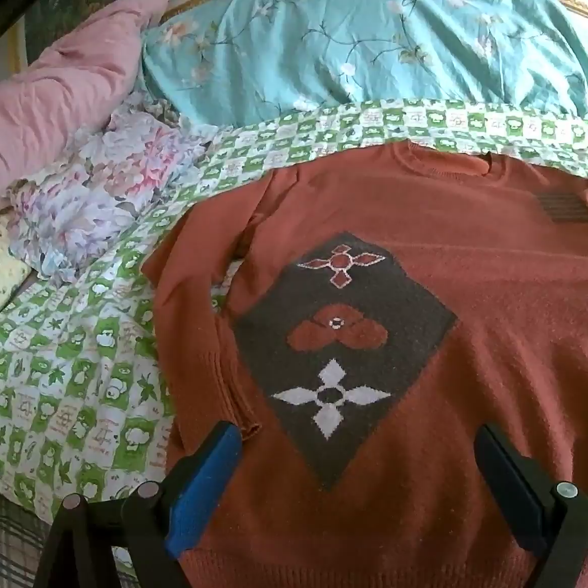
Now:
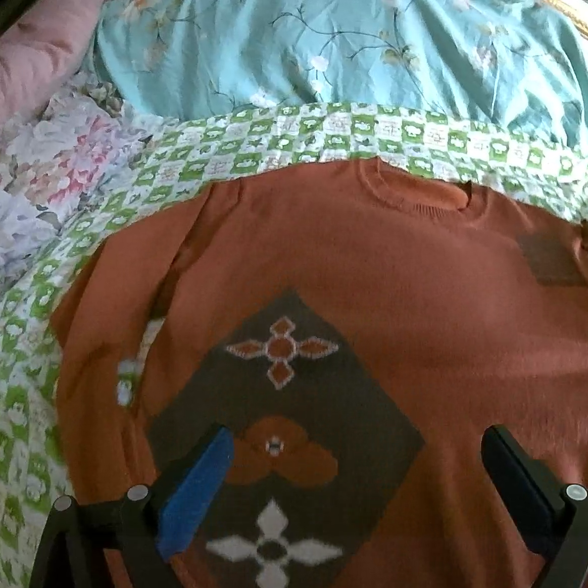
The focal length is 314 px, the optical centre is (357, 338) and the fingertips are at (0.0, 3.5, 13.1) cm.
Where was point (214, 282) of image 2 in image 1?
[285, 229]
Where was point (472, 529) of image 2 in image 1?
[502, 379]
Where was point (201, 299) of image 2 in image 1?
[276, 240]
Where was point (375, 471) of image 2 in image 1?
[417, 337]
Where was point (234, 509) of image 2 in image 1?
[301, 367]
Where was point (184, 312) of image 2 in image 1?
[262, 248]
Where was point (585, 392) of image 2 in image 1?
out of view
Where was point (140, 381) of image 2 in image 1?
[225, 298]
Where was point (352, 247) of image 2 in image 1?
[393, 203]
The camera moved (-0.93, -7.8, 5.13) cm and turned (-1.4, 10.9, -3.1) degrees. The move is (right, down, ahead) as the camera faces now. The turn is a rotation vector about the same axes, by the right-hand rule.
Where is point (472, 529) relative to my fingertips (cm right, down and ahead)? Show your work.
In image 1: (502, 379)
Lens distortion: too large to triangulate
Depth ≈ 13.8 cm
Right of the camera ≈ 6.2 cm
Down from the camera ≈ 10.3 cm
From the fingertips = (right, down, depth) - fingertips = (6.2, 10.3, 13.8) - (0.0, 3.5, 13.1) = (6.2, 6.8, 0.7) cm
Between the fingers? no
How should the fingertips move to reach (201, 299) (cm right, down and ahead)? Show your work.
In image 1: (276, 240)
Lens distortion: too large to triangulate
Depth ≈ 20.9 cm
Right of the camera ≈ -11.5 cm
Down from the camera ≈ -2.9 cm
From the fingertips = (right, down, depth) - fingertips = (-11.5, -2.9, 20.9) - (0.0, 3.5, 13.1) = (-11.5, -6.4, 7.8) cm
Between the fingers? no
